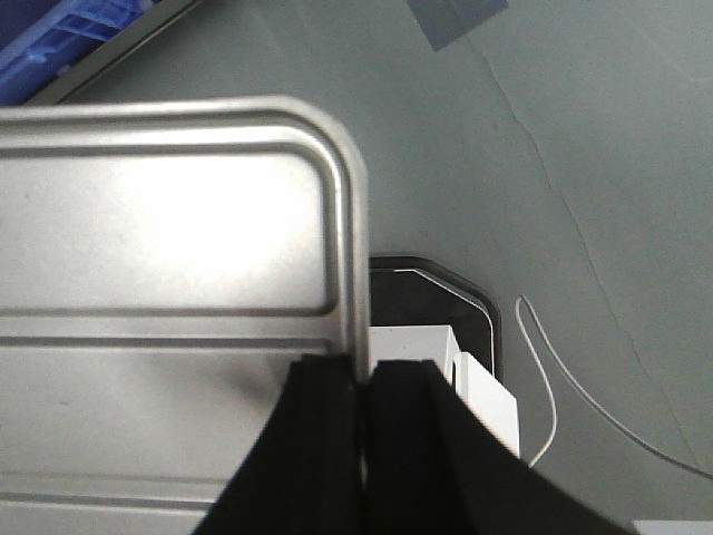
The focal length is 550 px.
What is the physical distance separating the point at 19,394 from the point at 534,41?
0.94 meters

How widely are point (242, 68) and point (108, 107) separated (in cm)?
110.7

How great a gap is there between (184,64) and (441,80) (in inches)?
23.13

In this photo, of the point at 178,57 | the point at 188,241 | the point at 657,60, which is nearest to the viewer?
the point at 188,241

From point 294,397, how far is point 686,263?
106.2cm

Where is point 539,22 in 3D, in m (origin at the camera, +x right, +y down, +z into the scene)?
(0.302, -0.374, 0.921)

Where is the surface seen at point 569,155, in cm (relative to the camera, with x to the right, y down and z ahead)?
(34.9, -15.3, 91.2)

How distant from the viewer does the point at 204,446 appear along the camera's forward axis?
0.432 feet

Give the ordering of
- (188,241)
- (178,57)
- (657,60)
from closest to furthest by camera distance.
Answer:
1. (188,241)
2. (657,60)
3. (178,57)

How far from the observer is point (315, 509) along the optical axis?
0.233ft

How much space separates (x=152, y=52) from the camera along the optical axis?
1206 millimetres

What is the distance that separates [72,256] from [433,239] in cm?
90.5

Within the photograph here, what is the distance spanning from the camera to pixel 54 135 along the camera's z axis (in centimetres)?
12.5

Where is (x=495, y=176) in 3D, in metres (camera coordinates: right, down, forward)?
(0.234, -0.122, 0.936)

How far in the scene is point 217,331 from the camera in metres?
0.12

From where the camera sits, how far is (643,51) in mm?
908

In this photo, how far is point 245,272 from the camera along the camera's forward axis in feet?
0.40

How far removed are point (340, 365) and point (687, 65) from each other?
3.428 feet

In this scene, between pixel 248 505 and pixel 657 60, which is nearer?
pixel 248 505

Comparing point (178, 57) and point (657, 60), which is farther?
point (178, 57)

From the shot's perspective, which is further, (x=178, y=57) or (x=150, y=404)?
(x=178, y=57)

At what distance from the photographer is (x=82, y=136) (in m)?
0.12

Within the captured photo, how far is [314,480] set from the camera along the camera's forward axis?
0.08 meters
